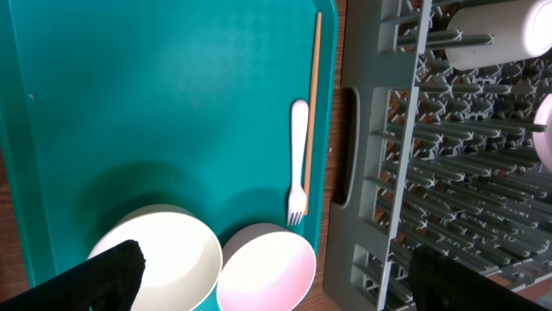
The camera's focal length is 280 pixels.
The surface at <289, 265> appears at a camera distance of 36.3 centimeters.
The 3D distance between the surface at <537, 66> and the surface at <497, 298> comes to 50.1 centimeters.
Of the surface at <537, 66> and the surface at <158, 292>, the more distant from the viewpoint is the surface at <537, 66>.
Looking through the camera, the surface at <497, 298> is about 6.0 centimeters away.
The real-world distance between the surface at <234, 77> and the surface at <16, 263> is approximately 26.8 centimeters.
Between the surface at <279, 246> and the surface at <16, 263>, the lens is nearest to the surface at <16, 263>.
